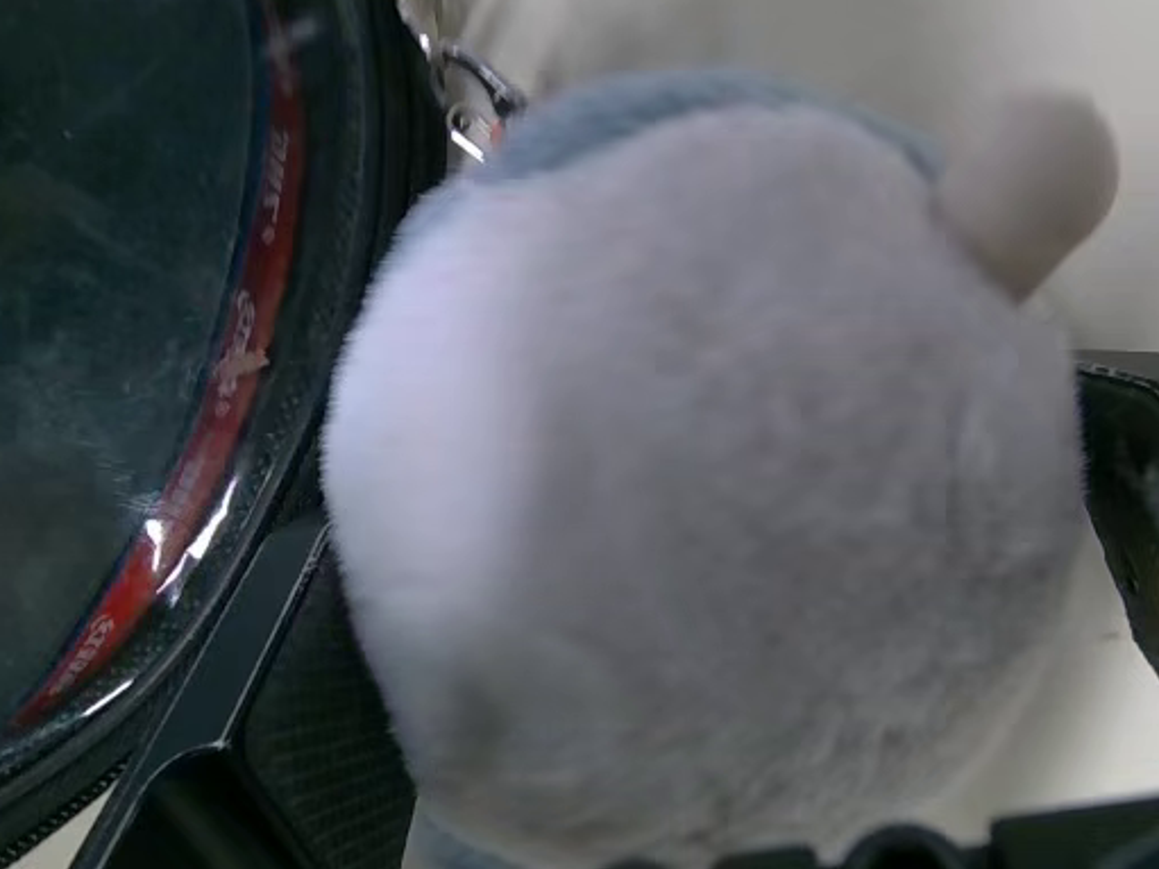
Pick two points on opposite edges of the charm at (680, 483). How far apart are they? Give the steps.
Actual size ~ 6.4 cm
Edge pixels: (322, 460), (1082, 509)
Size in the image = sqrt((1082 - 322)**2 + (509 - 460)**2) = 762 px
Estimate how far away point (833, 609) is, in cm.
6.8
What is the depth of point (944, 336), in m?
0.070
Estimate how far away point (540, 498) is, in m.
0.066
